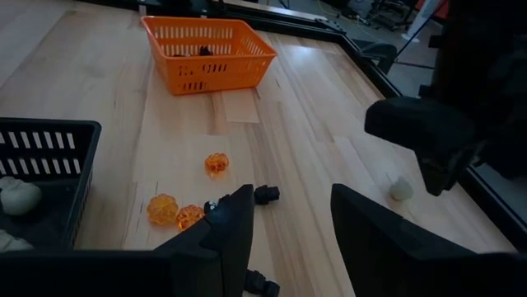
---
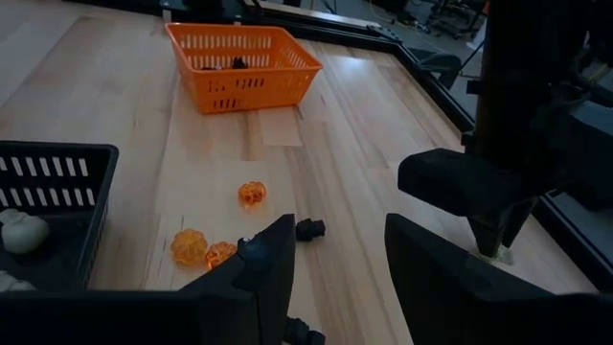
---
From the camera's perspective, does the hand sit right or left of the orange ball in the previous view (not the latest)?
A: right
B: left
A: right
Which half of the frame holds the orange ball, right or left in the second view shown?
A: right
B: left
B: left
